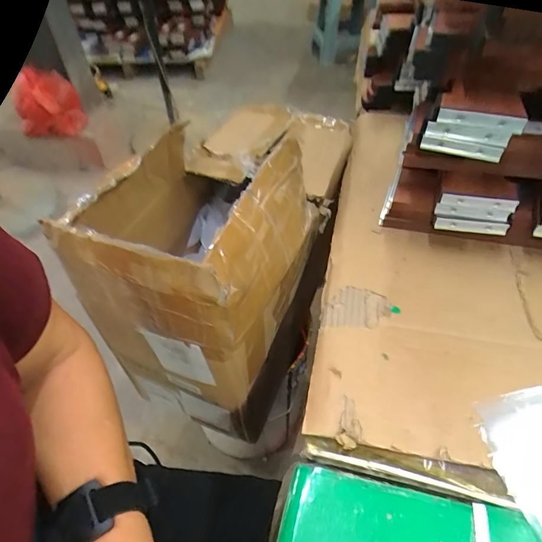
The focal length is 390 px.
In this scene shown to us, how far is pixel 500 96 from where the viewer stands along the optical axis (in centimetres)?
37.9

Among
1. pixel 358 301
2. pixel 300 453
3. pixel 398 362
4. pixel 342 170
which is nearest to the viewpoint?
pixel 300 453

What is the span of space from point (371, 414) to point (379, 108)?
0.623 m

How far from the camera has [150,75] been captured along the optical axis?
6.864 feet

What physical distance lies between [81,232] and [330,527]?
0.337 metres

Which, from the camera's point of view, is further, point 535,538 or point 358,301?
point 358,301

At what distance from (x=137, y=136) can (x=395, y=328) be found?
1.636 meters

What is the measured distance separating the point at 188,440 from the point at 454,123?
0.897 m

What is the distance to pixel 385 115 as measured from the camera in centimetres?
73.5

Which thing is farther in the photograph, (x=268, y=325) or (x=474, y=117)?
(x=268, y=325)

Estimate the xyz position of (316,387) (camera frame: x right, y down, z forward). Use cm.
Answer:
(4.4, 11.4, 38.5)

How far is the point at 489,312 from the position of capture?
0.444m

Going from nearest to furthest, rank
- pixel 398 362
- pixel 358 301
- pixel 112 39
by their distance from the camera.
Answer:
pixel 398 362, pixel 358 301, pixel 112 39

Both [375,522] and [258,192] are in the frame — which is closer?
[375,522]

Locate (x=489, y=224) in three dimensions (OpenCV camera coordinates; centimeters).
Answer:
(25.4, -5.4, 45.5)

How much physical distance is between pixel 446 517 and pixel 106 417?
285 mm

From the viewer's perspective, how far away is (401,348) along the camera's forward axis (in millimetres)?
421

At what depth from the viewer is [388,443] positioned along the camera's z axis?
352mm

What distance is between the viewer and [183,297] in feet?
1.163

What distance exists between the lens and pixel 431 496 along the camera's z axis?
0.334 meters

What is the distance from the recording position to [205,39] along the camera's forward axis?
232.3cm

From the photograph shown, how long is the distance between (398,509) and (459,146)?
349 mm

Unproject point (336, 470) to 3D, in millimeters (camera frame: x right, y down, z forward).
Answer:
(59, 179, 353)
